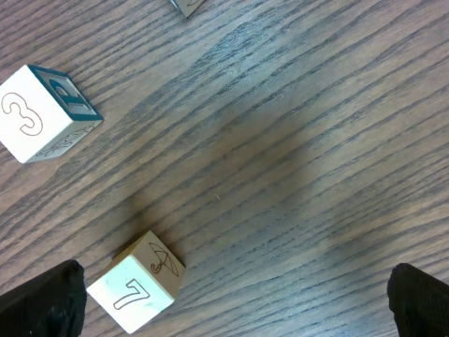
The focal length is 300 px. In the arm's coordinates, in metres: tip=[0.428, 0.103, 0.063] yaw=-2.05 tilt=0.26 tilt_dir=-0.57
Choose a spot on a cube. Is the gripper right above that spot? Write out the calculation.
Cube: pixel (37, 112)
Going straight down, the gripper lands at: (241, 211)
Gap right in the image ≈ -0.083 m
Gap up in the image ≈ 0.051 m
Image right, in the arm's axes = (cos(yaw), sin(yaw)) = (cos(-2.05), sin(-2.05)) = (-0.461, -0.887)
Image up, in the arm's axes = (-sin(yaw), cos(yaw)) = (0.887, -0.461)
Move = gap right × image right + gap up × image up = -0.083 × (-0.461, -0.887) + 0.051 × (0.887, -0.461) = (0.084, 0.050) m
Target = tip + move = (0.428, 0.103) + (0.084, 0.050) = (0.512, 0.153) m
Length of the move = √(0.084² + 0.050²) = 0.098 m
Lined up (within 0.02 m)? 0.098 ≥ 0.02, so no
